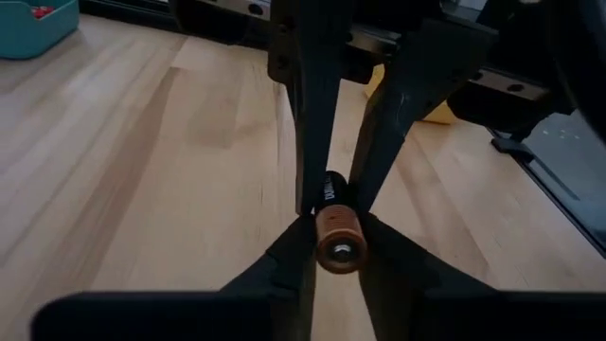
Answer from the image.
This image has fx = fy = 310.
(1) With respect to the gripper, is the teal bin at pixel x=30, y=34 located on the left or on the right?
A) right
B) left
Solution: B
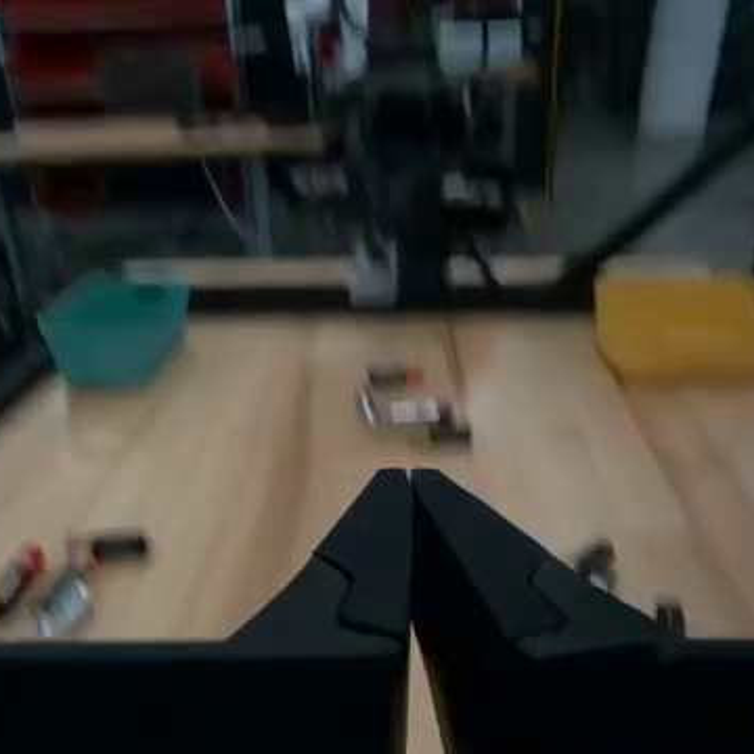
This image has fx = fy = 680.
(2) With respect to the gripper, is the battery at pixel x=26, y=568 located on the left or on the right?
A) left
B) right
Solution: A
